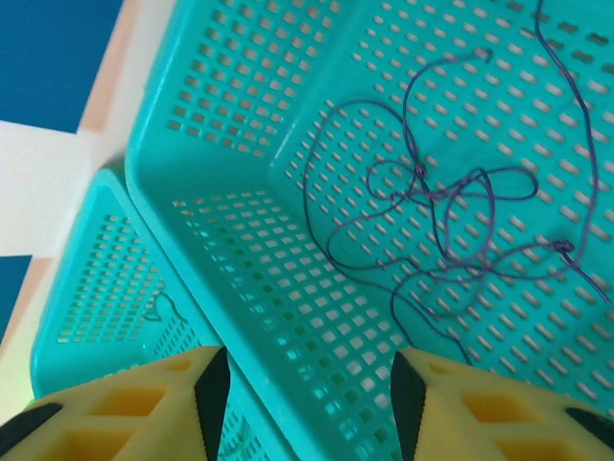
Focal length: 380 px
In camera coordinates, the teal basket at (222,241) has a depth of 236 mm.
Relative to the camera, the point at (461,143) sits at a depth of 220 mm.
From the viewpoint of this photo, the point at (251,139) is 289 mm away.
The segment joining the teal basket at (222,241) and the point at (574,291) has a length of 195 mm.
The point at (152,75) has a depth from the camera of 239 mm.
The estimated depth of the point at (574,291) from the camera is 188 mm.
